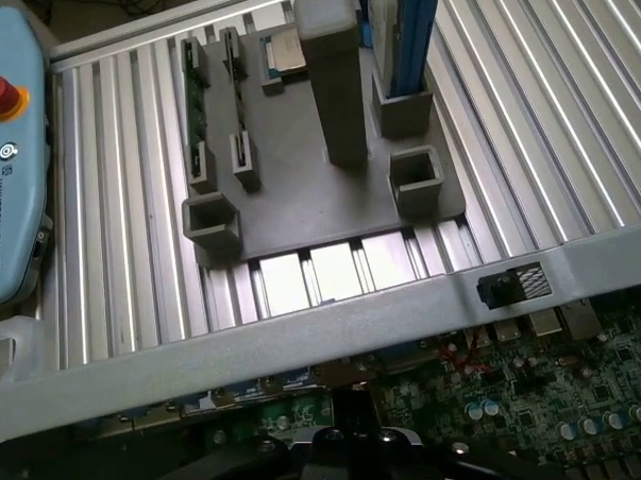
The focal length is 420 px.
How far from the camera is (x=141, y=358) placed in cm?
12.9

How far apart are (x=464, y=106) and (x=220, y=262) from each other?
0.771 feet

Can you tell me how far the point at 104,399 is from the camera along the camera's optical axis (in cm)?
12.6

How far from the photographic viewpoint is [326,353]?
0.122m

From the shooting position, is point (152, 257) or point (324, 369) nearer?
point (324, 369)

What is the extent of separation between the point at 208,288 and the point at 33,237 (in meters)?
0.143

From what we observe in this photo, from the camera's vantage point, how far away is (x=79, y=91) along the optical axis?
1.337ft

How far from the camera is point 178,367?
0.126m

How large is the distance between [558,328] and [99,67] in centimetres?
46.1

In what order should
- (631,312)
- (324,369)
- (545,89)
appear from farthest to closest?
(545,89)
(631,312)
(324,369)

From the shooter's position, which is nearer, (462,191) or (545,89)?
(462,191)

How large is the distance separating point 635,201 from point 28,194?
457 millimetres

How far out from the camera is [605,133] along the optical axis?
31.9 cm

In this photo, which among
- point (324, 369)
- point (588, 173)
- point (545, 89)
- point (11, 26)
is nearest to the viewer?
point (324, 369)

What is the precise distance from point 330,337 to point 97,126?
0.370m

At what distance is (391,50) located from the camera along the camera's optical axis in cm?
27.4

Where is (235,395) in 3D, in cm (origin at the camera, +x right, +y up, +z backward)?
(-3.4, -6.2, -16.5)

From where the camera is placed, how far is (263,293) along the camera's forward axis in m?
0.314

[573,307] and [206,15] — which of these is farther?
[206,15]

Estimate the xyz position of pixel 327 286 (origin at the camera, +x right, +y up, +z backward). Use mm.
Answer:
(5, -34, -308)

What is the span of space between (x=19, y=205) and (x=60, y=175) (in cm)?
6.3

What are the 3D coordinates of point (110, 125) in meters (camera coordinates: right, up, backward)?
(-0.197, 0.107, -0.388)

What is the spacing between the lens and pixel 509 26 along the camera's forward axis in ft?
1.200
